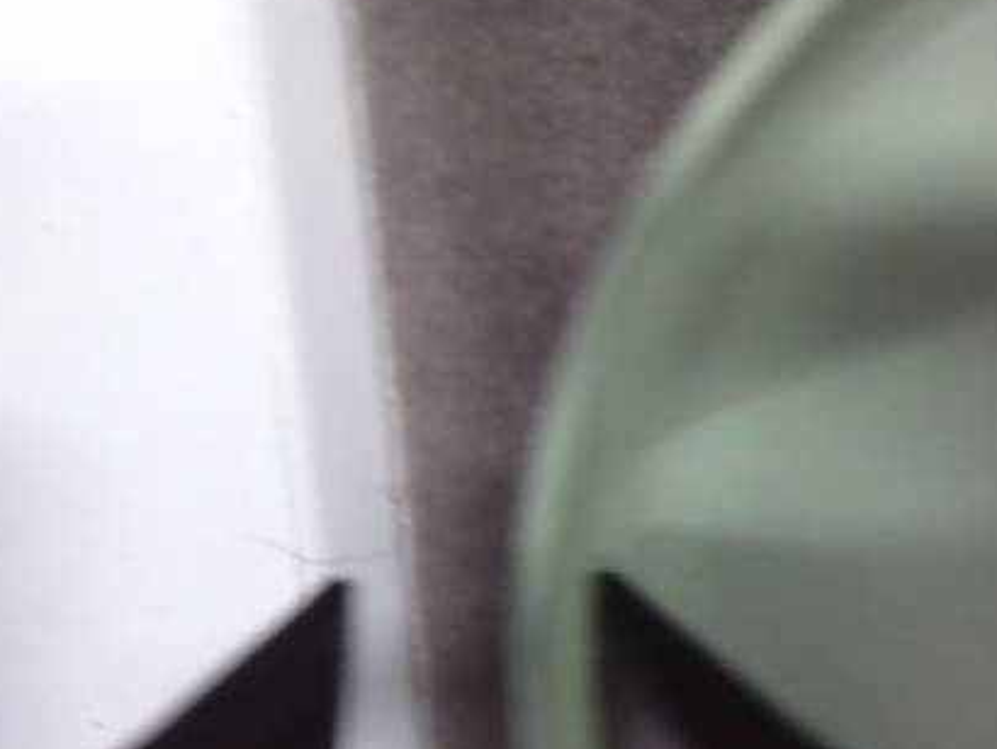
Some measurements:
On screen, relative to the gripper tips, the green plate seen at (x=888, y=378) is higher.
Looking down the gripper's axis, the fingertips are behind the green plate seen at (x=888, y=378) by 2.3 inches.
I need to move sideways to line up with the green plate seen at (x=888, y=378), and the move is 2.6 inches right.
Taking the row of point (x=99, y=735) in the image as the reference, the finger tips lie above it.
